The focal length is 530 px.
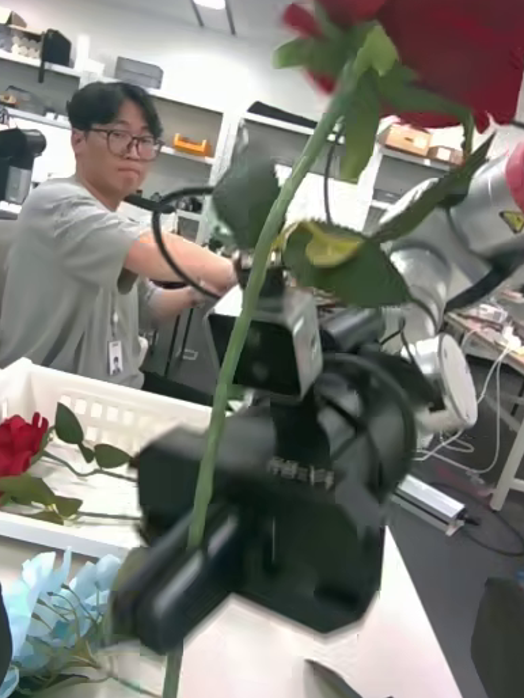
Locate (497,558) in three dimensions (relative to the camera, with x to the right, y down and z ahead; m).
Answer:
(1.000, 0.893, 2.311)

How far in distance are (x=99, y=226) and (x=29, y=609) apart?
737 millimetres

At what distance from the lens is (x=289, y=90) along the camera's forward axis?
16.356 ft

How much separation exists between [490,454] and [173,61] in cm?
431.8

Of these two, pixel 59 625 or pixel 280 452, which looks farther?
pixel 59 625

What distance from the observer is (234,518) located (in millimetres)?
227

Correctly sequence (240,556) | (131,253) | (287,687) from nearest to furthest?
(240,556)
(287,687)
(131,253)

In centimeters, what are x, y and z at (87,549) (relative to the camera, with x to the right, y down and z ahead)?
(-19.3, 22.1, 58.7)

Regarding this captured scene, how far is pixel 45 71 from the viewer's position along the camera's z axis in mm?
4715

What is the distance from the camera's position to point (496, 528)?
100.30 inches

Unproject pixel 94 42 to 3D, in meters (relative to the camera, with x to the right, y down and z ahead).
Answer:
(-1.562, -2.860, 4.785)

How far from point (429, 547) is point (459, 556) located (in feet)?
0.427

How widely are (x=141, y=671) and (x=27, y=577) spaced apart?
144 mm

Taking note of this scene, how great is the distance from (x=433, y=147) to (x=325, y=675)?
17.670ft

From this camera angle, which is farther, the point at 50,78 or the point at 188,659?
the point at 50,78

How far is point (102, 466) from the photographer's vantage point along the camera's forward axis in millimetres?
719

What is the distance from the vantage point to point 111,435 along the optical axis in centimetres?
83.2

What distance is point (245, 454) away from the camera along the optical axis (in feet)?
0.795

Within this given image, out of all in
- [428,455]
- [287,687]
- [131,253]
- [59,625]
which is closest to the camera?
[59,625]

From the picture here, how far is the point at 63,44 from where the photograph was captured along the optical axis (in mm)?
4611

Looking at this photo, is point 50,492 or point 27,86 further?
point 27,86

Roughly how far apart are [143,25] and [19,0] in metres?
1.145

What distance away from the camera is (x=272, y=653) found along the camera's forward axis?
0.554 m
